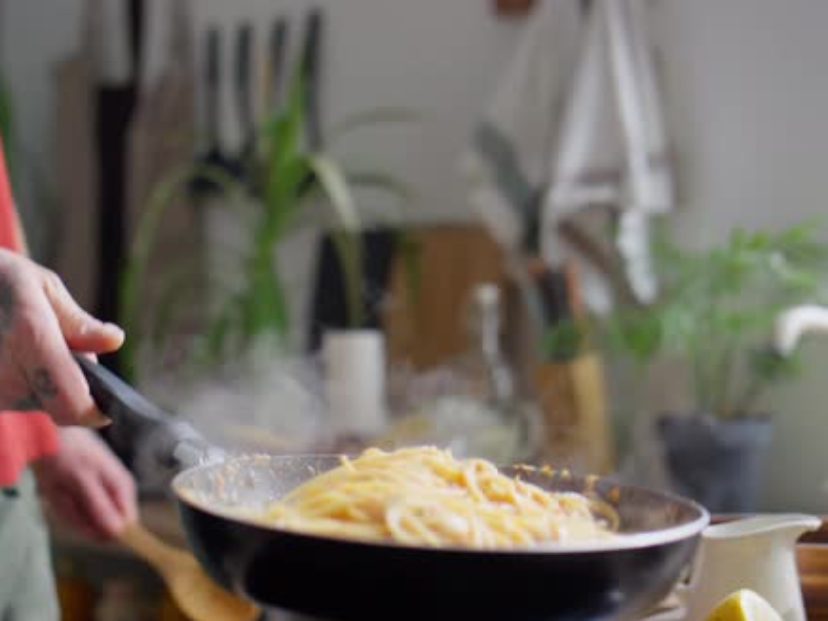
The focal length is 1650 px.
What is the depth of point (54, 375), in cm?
88.8
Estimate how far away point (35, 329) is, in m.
0.884
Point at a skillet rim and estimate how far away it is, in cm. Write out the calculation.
Location: (456, 549)
Opposite edges: (171, 489), (699, 530)
Apparent size = √((699 − 171)² + (530 − 489)²) = 530 px
Real size ≈ 26.0 cm
Distance from the camera = focal length × real size ÷ apparent size = 1650 × 26.0 ÷ 530 = 80.9 cm
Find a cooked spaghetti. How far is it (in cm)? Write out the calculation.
Location: (439, 504)
Opposite edges: (272, 504), (614, 515)
Apparent size = √((614 − 272)² + (515 − 504)²) = 342 px
Real size ≈ 18.5 cm
Distance from the camera = focal length × real size ÷ apparent size = 1650 × 18.5 ÷ 342 = 89.3 cm
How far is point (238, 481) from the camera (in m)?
0.943
